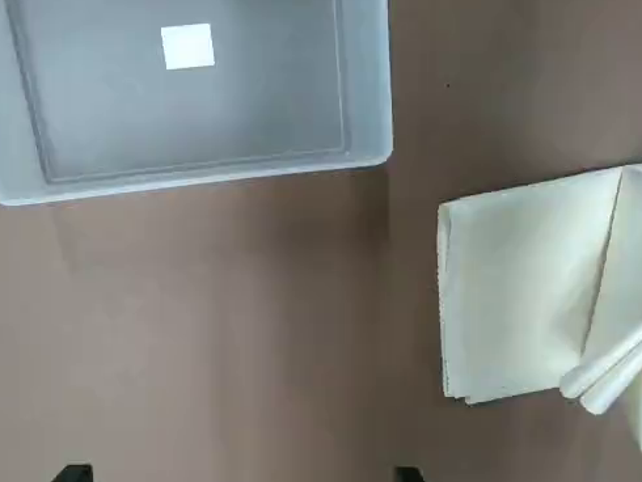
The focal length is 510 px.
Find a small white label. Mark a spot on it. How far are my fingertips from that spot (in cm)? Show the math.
Where the fingertips would meet: pixel (246, 474), depth: about 15.6 cm
Small white label: pixel (188, 43), depth: about 47.1 cm
Forward = object depth - fingertip depth = 47.1 - 15.6 = 31.5 cm
Right of the fingertips: about -7.1 cm
Down from the fingertips: about -29.9 cm
Distance = sqrt(forward^2 + right^2 + down^2) = sqrt(31.5^2 + (-7.1)^2 + (-29.9)^2) = 44.0 cm
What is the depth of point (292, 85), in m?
0.49
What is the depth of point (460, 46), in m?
0.49
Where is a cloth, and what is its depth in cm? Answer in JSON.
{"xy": [561, 292], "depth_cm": 55.7}
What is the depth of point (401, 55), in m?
0.49
